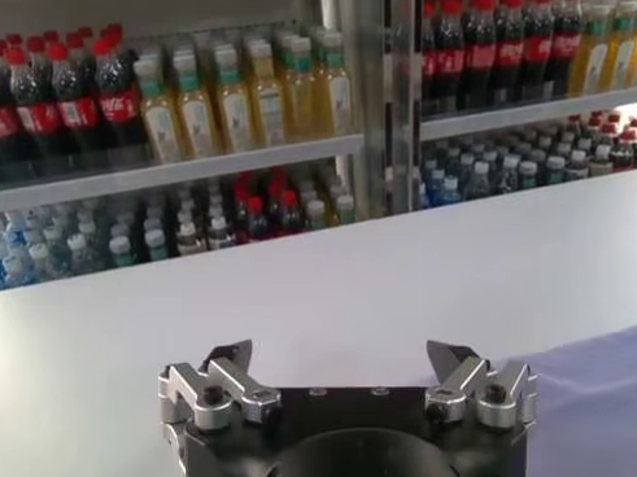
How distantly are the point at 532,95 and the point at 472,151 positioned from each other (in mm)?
198

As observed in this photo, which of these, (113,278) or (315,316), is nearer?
(315,316)

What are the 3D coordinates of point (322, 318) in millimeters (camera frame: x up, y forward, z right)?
(-55, 297, 2)

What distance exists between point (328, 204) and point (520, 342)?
798 mm

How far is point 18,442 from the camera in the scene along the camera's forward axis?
227 mm

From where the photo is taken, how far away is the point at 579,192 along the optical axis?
0.428 meters

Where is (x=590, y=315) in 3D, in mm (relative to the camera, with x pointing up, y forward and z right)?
(-51, 279, 178)

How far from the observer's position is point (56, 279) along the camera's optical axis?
87.9 centimetres

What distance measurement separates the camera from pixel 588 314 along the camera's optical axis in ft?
0.920

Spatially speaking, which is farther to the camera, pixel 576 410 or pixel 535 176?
pixel 535 176

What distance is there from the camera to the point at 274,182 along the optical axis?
1034mm

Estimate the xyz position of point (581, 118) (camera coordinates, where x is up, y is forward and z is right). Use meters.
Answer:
(0.346, 1.241, 0.760)

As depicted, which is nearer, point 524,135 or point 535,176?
point 535,176

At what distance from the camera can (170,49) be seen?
3.076ft

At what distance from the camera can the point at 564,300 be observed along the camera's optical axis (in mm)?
294

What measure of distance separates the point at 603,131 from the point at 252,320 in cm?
123.7

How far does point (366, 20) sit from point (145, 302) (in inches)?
27.83

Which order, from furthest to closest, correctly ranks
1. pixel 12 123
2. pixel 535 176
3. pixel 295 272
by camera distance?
pixel 535 176 → pixel 12 123 → pixel 295 272

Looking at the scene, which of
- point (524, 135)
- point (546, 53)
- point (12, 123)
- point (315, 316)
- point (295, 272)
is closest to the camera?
point (315, 316)

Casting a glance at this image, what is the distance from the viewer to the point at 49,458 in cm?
21.8

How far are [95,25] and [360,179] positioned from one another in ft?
2.348

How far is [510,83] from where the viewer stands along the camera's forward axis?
97.0 centimetres

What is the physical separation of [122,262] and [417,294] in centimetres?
78.2
